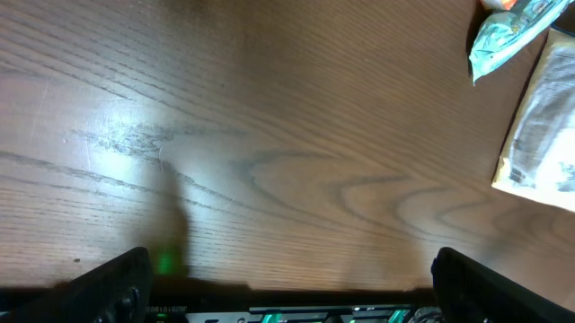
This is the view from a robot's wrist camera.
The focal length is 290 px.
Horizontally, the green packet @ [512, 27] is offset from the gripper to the right.
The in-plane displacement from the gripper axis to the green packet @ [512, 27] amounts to 8.2 inches to the right and 2.6 inches up.
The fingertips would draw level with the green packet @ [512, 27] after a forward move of 9.0 inches.
